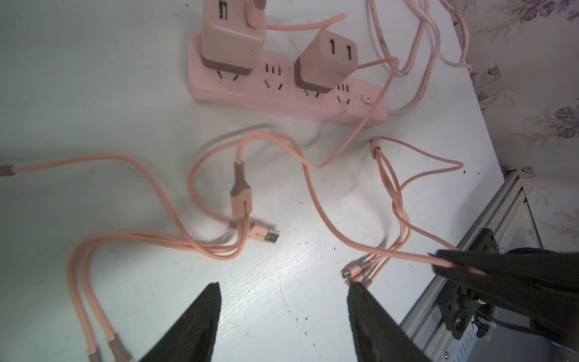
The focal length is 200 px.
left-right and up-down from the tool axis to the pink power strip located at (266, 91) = 2cm left; 7cm up
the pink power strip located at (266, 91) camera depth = 19cm
